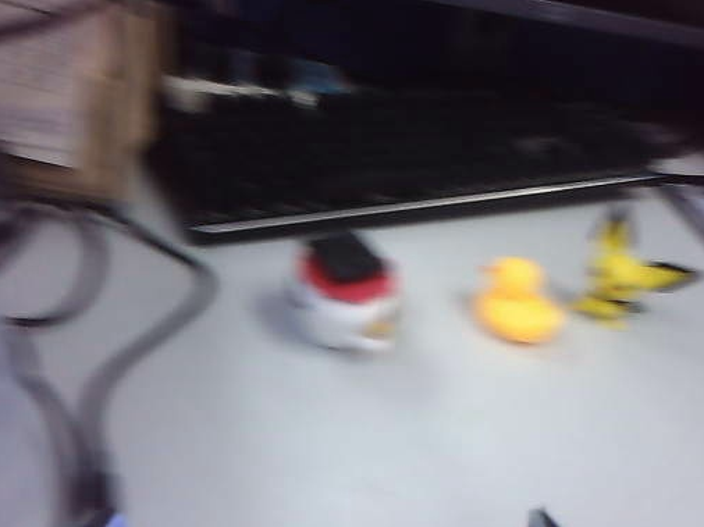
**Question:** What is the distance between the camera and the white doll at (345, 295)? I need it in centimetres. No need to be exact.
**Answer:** 31 cm.

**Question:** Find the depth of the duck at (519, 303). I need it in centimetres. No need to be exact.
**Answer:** 37 cm.

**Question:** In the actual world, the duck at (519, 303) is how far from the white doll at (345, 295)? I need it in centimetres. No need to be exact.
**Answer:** 12 cm.

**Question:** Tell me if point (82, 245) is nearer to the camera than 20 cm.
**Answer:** No.

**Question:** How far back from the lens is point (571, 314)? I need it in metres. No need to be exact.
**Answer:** 0.41 m.

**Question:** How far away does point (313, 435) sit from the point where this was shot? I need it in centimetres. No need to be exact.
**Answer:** 30 cm.

